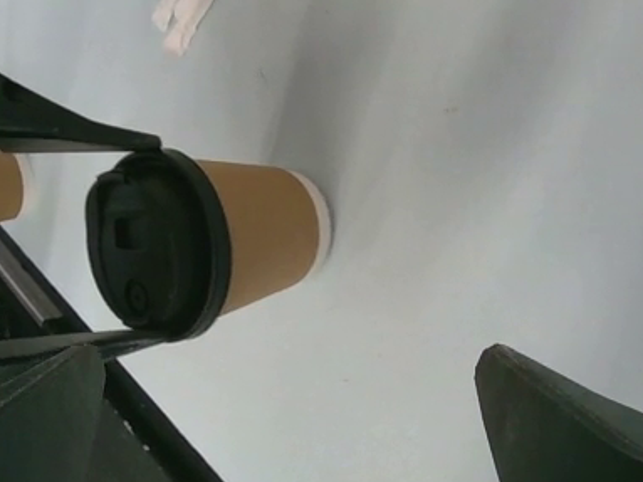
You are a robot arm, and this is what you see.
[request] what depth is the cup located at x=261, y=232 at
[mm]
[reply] Roughly 295 mm
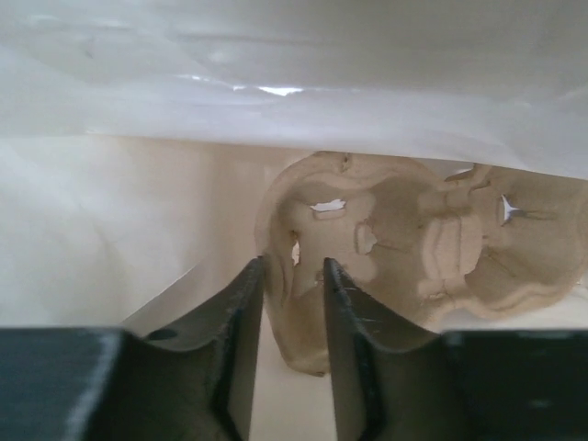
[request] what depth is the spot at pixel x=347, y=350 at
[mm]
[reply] Roughly 72 mm
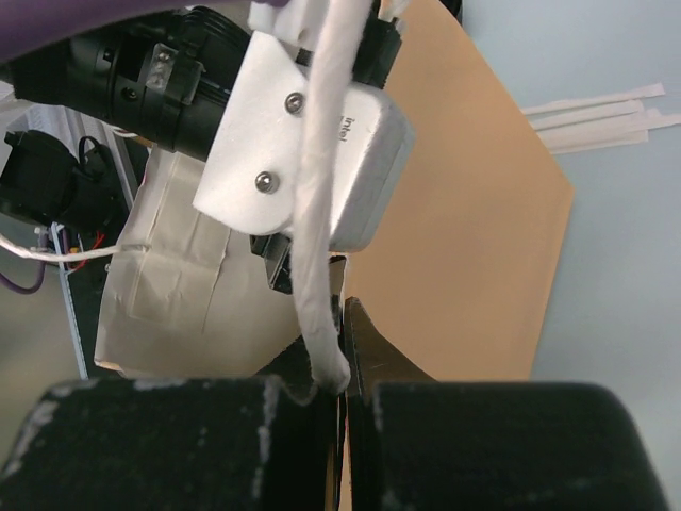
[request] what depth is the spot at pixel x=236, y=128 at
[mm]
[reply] Roughly 108 mm
